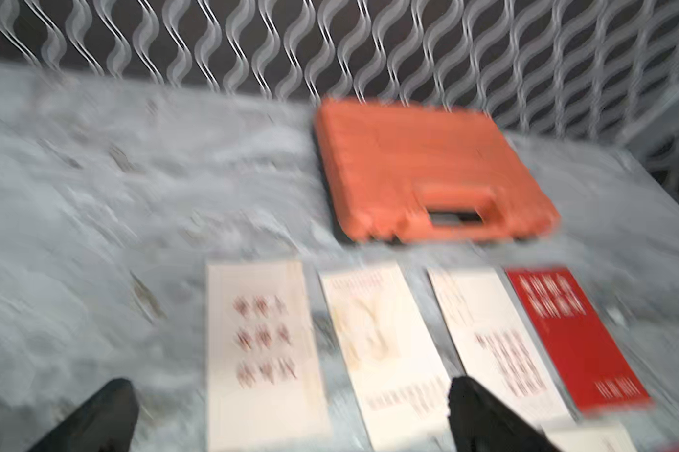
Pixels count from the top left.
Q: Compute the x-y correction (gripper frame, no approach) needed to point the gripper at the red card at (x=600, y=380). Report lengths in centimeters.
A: right 31.0; down 20.4
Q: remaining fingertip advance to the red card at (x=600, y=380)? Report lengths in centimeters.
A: 16.2
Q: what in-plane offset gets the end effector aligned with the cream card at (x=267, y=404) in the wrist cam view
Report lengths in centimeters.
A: left 2.1; down 15.6
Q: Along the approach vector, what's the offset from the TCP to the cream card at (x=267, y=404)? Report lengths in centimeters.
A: 10.5
